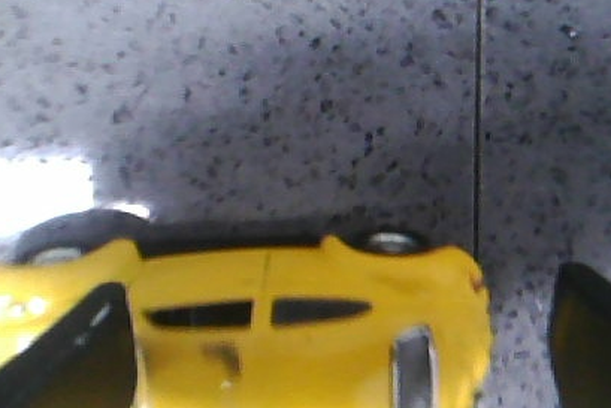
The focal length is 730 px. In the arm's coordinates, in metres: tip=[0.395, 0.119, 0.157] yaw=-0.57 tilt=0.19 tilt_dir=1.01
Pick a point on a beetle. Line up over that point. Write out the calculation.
Beetle: at (298, 378)
Spot straight below the gripper: (354, 297)
Gap right in the picture: about -0.009 m
Gap up in the picture: about -0.008 m
Picture right, in the arm's axes = (cos(yaw), sin(yaw)) = (cos(-0.57), sin(-0.57)) = (0.842, -0.540)
Picture up, in the arm's axes = (-sin(yaw), cos(yaw)) = (0.540, 0.842)
Move = gap right * picture right + gap up * picture up = -0.009 * (0.842, -0.540) + (-0.008) * (0.540, 0.842) = (-0.012, -0.002) m
New position = tip + move = (0.395, 0.119) + (-0.012, -0.002) = (0.383, 0.117) m
Distance to move = sqrt((-0.012)^2 + (-0.002)^2) = 0.012 m
Lined up to begin with (within 0.02 m)? 0.012 < 0.02, so yes
